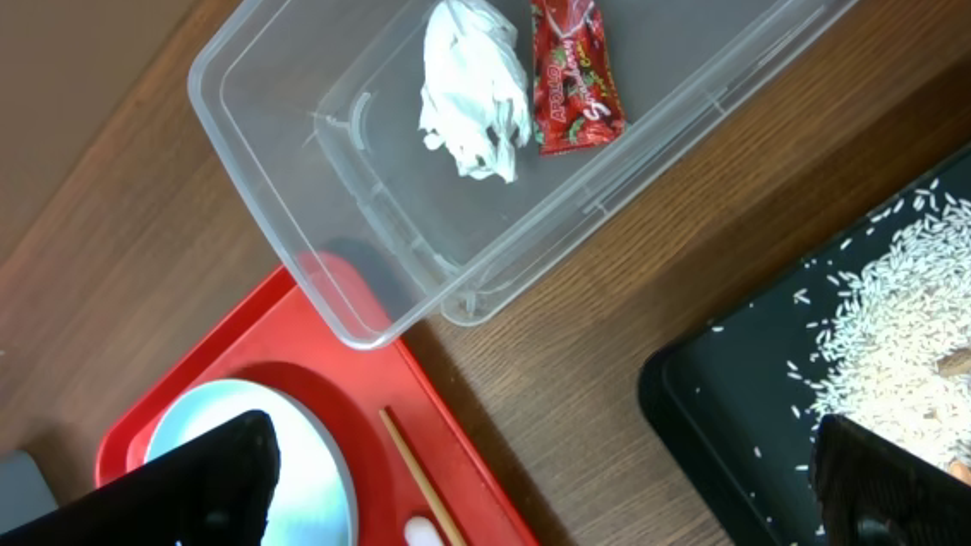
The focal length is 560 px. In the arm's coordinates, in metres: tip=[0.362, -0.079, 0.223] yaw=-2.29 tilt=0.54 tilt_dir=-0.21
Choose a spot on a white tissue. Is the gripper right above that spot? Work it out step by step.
White tissue: at (474, 84)
Going straight down, the gripper lands at: (659, 309)
Offset right in the picture ≈ -0.101 m
Offset up in the picture ≈ 0.127 m
Picture right, in the arm's axes = (cos(yaw), sin(yaw)) = (cos(-2.29), sin(-2.29)) = (-0.659, -0.752)
Picture up, in the arm's axes = (-sin(yaw), cos(yaw)) = (0.752, -0.659)
Move = offset right · picture right + offset up · picture up = -0.101 · (-0.659, -0.752) + 0.127 · (0.752, -0.659) = (0.162, -0.008) m
Target = tip + move = (0.362, -0.079) + (0.162, -0.008) = (0.524, -0.087) m
Length of the move = √(0.162² + (-0.008)²) = 0.162 m
Lined up (within 0.02 m)? 0.162 ≥ 0.02, so no
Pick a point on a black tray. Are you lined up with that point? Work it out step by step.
Black tray: at (717, 390)
Going straight down, the gripper lands at: (659, 309)
Offset right in the picture ≈ 0.031 m
Offset up in the picture ≈ -0.043 m
Picture right, in the arm's axes = (cos(yaw), sin(yaw)) = (cos(-2.29), sin(-2.29)) = (-0.659, -0.752)
Picture up, in the arm's axes = (-sin(yaw), cos(yaw)) = (0.752, -0.659)
Move = offset right · picture right + offset up · picture up = 0.031 · (-0.659, -0.752) + (-0.043) · (0.752, -0.659) = (-0.053, 0.005) m
Target = tip + move = (0.362, -0.079) + (-0.053, 0.005) = (0.309, -0.074) m
Length of the move = √((-0.053)² + 0.005²) = 0.053 m
Lined up (within 0.02 m)? 0.053 ≥ 0.02, so no
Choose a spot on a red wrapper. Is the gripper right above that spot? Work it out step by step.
Red wrapper: at (577, 102)
Going straight down, the gripper lands at: (659, 309)
Offset right in the picture ≈ -0.041 m
Offset up in the picture ≈ 0.113 m
Picture right, in the arm's axes = (cos(yaw), sin(yaw)) = (cos(-2.29), sin(-2.29)) = (-0.659, -0.752)
Picture up, in the arm's axes = (-sin(yaw), cos(yaw)) = (0.752, -0.659)
Move = offset right · picture right + offset up · picture up = -0.041 · (-0.659, -0.752) + 0.113 · (0.752, -0.659) = (0.112, -0.044) m
Target = tip + move = (0.362, -0.079) + (0.112, -0.044) = (0.474, -0.123) m
Length of the move = √(0.112² + (-0.044)²) = 0.120 m
Lined up (within 0.02 m)? 0.120 ≥ 0.02, so no
